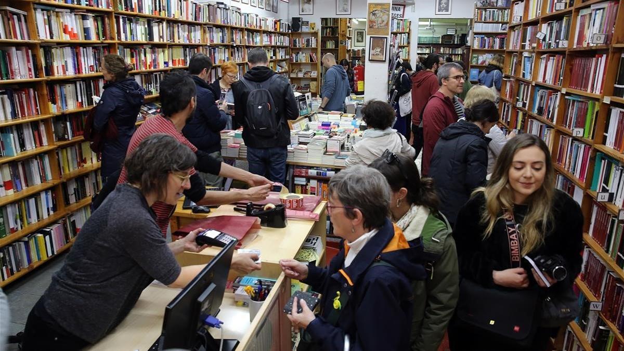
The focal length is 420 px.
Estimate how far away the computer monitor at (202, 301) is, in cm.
130.8
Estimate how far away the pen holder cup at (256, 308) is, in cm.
177.5
